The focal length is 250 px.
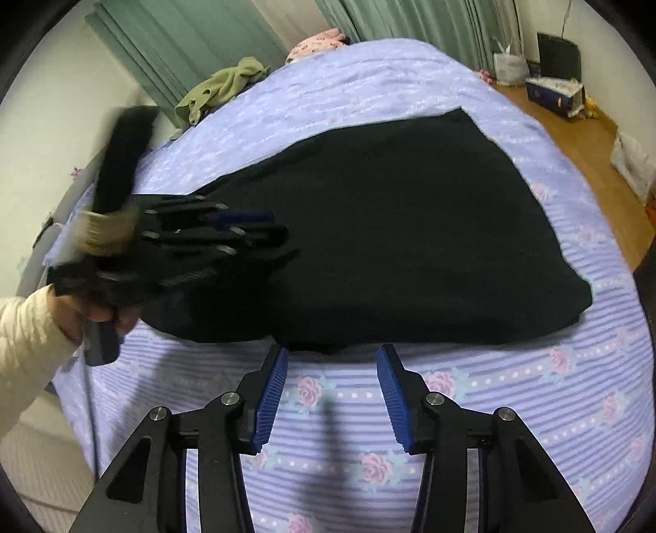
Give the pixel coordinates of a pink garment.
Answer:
(316, 43)

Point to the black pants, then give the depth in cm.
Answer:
(390, 230), 19.3 cm

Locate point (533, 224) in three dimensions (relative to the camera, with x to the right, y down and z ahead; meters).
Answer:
(0.161, -0.046, 0.150)

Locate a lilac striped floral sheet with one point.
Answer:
(547, 403)

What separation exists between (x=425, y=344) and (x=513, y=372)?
0.061m

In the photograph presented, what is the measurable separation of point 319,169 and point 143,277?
0.223 metres

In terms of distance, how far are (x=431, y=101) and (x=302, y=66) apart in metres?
0.830

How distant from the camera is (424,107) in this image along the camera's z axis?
0.287 meters

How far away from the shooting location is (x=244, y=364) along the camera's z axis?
0.184m

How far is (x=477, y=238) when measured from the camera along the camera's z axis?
0.528ft

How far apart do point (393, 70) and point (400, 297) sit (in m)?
0.562

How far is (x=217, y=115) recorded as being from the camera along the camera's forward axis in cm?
78.5

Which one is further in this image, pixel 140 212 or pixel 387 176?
pixel 387 176

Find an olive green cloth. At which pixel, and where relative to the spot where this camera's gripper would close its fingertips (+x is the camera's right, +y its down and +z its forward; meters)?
(222, 86), offset (-0.549, -1.015, 0.764)

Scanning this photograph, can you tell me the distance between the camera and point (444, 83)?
1.069ft

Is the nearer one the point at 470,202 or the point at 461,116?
the point at 470,202

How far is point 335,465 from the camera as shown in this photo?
12.4 centimetres

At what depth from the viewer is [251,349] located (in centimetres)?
18.9

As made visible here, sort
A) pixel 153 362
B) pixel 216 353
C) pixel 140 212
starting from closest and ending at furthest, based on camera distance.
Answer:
pixel 140 212 → pixel 216 353 → pixel 153 362

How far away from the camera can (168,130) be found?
6.193 ft

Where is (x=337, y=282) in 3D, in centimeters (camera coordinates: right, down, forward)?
(0.4, 0.0, 18.0)
